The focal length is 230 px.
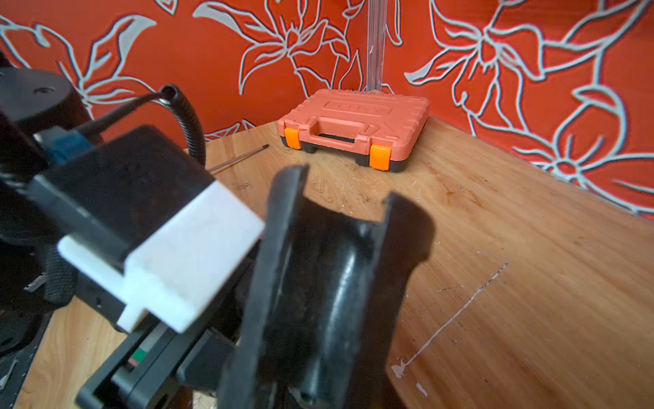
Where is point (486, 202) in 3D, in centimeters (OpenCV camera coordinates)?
(24.4, 0.4, 33.5)

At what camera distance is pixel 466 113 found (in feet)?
1.62

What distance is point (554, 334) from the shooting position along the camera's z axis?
0.21 meters

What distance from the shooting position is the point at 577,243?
0.898 feet

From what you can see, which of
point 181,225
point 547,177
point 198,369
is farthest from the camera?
point 547,177

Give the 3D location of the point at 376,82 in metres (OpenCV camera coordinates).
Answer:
(0.177, -0.339, 0.715)

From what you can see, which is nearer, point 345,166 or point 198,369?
point 198,369

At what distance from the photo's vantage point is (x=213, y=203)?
2.87 inches

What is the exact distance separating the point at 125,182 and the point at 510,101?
55.1cm

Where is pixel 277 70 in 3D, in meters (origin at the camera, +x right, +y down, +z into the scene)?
(-0.113, -0.317, 0.605)

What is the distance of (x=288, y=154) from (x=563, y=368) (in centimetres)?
46.0

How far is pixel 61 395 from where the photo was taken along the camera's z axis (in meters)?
0.22

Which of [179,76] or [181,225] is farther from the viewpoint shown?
[179,76]

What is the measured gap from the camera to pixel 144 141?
0.236ft

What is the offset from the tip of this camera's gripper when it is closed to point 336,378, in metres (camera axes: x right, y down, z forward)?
(0.004, -0.009, -0.038)

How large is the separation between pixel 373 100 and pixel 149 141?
48.7 centimetres

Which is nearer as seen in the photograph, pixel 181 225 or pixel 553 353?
pixel 181 225

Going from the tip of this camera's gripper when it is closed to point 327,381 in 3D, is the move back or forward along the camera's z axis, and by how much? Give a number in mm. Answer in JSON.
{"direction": "back", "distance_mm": 36}

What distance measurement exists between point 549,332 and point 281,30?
26.99 inches

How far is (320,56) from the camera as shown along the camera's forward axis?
63.2 cm

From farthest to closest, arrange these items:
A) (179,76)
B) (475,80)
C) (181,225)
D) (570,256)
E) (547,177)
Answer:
(179,76), (475,80), (547,177), (570,256), (181,225)

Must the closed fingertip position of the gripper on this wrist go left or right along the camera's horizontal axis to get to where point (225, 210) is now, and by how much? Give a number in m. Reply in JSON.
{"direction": "left", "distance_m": 0.031}

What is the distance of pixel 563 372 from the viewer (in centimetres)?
19.4

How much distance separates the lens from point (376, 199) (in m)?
0.36

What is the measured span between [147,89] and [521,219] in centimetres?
73.4

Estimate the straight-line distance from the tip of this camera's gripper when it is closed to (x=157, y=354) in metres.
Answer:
0.08

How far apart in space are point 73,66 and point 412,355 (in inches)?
28.36
